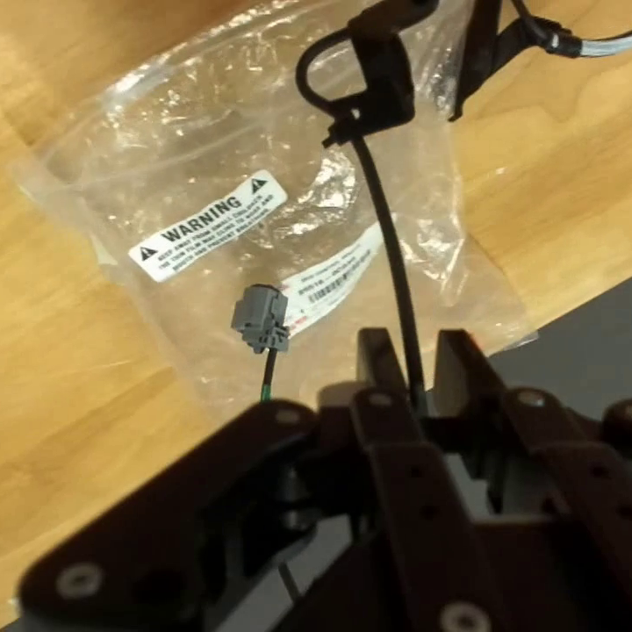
To grasp the grey connector, the gripper must open about 3.3 centimetres.
Relative to the camera, the grey connector sits at a depth of 39.2 centimetres.
